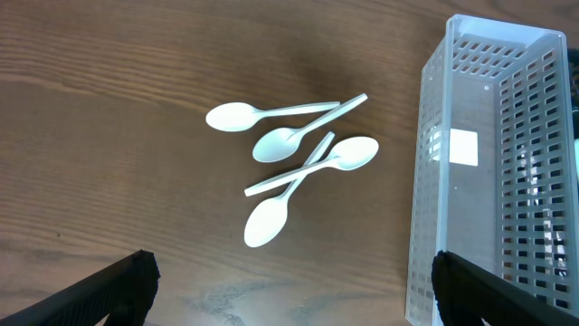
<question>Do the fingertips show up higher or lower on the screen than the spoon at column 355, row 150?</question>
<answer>In the image, the fingertips appear lower than the spoon at column 355, row 150.</answer>
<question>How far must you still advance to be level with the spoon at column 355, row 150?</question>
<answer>About 25.8 cm, forward only.</answer>
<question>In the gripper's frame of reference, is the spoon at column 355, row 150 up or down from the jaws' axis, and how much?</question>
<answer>It's 7.2 cm down.</answer>
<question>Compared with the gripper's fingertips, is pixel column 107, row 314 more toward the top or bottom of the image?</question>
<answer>Pixel column 107, row 314 is nearer the bottom of the image than the gripper's fingertips.</answer>
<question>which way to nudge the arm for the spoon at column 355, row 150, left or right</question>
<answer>Right, I think.</answer>
